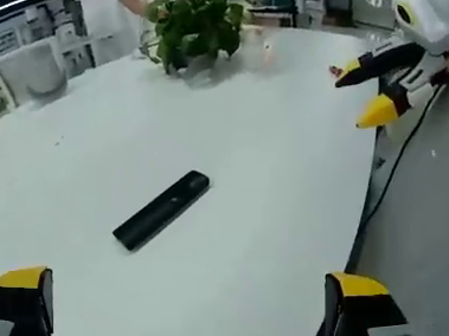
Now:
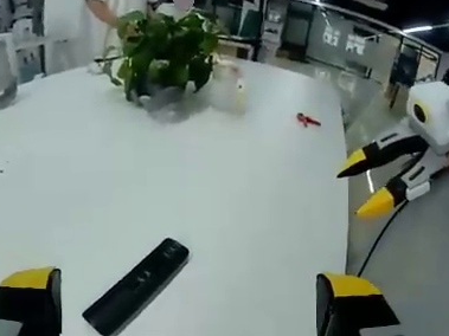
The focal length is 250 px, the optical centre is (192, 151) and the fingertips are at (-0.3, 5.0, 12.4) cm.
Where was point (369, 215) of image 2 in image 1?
[371, 124]
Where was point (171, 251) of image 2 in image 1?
[194, 181]
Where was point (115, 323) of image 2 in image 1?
[139, 239]
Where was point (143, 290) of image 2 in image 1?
[166, 212]
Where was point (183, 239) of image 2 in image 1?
[205, 171]
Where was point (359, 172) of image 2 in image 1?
[357, 81]
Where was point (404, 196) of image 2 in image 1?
[406, 102]
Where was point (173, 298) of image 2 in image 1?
[194, 218]
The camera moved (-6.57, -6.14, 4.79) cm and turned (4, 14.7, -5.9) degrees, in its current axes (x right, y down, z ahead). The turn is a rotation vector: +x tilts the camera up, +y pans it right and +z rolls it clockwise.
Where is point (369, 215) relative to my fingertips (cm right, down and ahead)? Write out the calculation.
Same point in image 1: (371, 124)
Lens distortion: too large to triangulate
Estimated depth ≈ 22.0 cm
Right of the camera ≈ 19.6 cm
Down from the camera ≈ 7.2 cm
Offset = (right, down, depth) − fingertips = (19.6, 7.2, 22.0) − (-0.3, 5.0, 12.4) = (19.9, 2.2, 9.6) cm
Between the fingers? no
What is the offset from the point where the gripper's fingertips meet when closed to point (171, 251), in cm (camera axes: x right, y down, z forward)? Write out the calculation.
Same point in image 1: (194, 181)
Lens distortion: too large to triangulate
Estimated depth ≈ 28.6 cm
Right of the camera ≈ -2.6 cm
Down from the camera ≈ 12.2 cm
Offset = (right, down, depth) − fingertips = (-2.6, 12.2, 28.6) − (-0.3, 5.0, 12.4) = (-2.3, 7.2, 16.2) cm
Between the fingers? no
